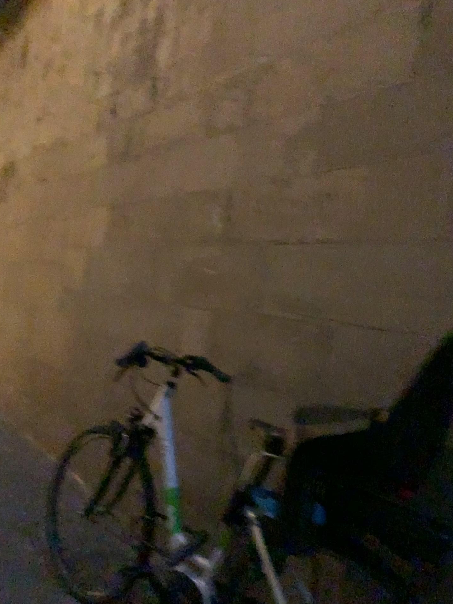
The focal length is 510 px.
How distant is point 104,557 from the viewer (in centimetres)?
235

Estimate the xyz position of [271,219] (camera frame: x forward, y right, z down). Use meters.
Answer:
(2.10, 0.19, -0.34)

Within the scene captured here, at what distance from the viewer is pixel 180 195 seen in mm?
2614

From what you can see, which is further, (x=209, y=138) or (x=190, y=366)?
(x=209, y=138)

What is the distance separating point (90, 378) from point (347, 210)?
202 cm

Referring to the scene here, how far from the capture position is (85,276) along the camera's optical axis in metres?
3.35

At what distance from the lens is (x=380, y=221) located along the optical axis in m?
1.70

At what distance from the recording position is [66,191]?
12.3ft

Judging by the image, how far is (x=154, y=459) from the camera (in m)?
2.51

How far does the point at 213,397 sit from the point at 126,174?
61.1 inches

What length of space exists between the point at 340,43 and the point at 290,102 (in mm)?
287

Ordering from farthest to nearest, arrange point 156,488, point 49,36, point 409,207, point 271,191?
point 49,36 > point 156,488 > point 271,191 > point 409,207

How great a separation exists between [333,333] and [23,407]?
2.99 metres

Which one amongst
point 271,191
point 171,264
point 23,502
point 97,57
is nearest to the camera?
point 271,191

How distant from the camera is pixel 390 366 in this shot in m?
1.61

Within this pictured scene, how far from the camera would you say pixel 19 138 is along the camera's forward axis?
186 inches

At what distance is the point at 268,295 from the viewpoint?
2.07 meters

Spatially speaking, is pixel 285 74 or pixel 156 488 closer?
pixel 285 74

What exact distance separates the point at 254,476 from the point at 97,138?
265 cm

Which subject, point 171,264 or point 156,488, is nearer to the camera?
point 156,488

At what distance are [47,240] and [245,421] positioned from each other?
2.54 metres

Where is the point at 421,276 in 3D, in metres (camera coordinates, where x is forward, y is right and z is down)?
(1.57, 0.60, -0.08)

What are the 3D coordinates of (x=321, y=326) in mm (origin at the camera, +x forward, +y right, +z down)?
(1846, 343, 89)
